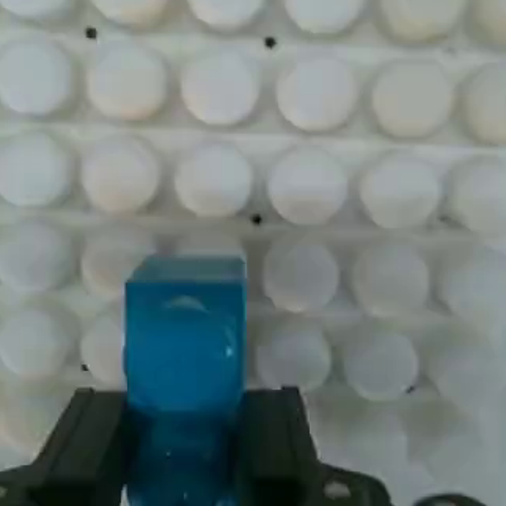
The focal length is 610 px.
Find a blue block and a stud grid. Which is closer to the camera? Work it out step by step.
Blue block: pixel (183, 346), depth ≈ 13.1 cm
Stud grid: pixel (189, 77), depth ≈ 19.9 cm
Depths: 13.1 < 19.9
Closer: blue block
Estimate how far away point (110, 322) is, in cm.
21.9
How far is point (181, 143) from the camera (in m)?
0.211
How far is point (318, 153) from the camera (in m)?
0.204
